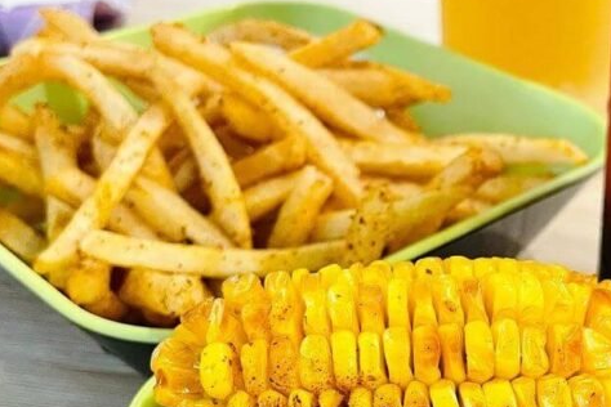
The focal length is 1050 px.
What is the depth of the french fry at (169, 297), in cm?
30.8
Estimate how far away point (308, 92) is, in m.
0.375
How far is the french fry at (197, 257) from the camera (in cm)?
31.4
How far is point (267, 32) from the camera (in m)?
0.434
